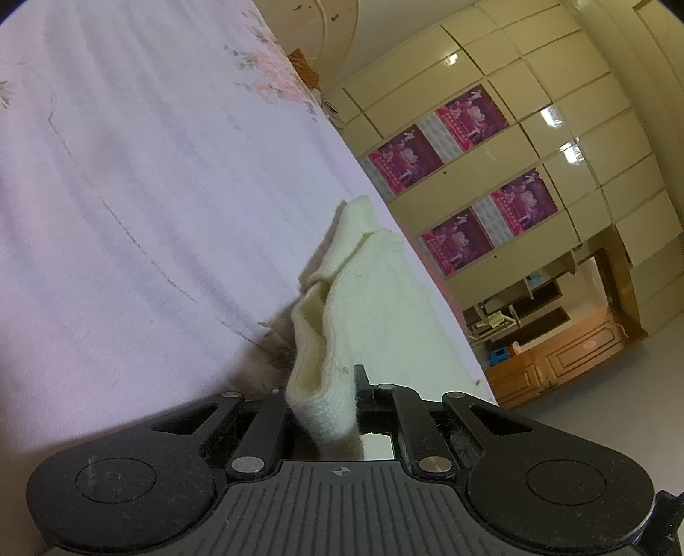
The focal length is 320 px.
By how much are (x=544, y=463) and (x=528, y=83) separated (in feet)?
8.840

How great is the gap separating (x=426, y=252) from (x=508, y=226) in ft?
2.280

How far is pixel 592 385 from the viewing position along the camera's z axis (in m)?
2.339

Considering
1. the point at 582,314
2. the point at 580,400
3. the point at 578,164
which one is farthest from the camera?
the point at 582,314

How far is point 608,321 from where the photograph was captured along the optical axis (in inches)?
98.99

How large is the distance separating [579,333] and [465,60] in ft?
9.444

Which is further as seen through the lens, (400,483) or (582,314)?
(582,314)

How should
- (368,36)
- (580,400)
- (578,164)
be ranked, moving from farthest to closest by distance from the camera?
(580,400)
(578,164)
(368,36)

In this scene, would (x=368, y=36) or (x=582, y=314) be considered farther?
(x=582, y=314)

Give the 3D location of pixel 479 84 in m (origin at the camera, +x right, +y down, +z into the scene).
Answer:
(1.003, -1.576, 1.837)

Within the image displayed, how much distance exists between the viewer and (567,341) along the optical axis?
2.820 metres

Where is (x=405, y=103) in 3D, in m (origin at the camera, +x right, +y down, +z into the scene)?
(0.455, -1.443, 2.046)

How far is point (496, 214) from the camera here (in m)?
2.214

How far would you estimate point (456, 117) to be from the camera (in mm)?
1997

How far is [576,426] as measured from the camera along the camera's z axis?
2.124 m

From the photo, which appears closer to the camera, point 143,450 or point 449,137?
point 143,450

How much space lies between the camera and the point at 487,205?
7.230ft

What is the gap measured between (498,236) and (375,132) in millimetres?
1232

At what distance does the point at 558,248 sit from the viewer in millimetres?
2167

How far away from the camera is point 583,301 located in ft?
15.650

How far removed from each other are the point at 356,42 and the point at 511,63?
1.194 meters

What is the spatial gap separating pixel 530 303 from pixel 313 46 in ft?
18.497

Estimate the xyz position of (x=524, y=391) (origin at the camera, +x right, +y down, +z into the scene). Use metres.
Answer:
(1.747, 0.910, 2.659)
